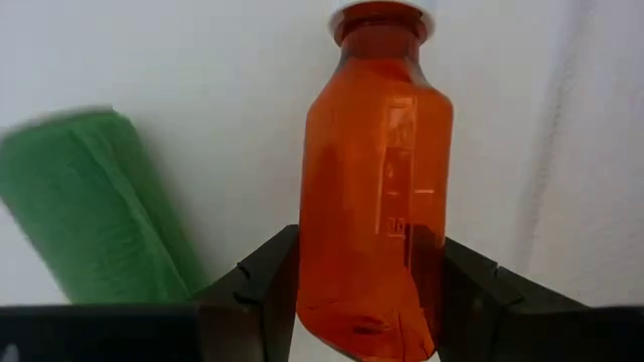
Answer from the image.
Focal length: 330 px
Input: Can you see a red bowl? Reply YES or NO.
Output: NO.
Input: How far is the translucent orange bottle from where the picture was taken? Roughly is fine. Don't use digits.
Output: Eight centimetres.
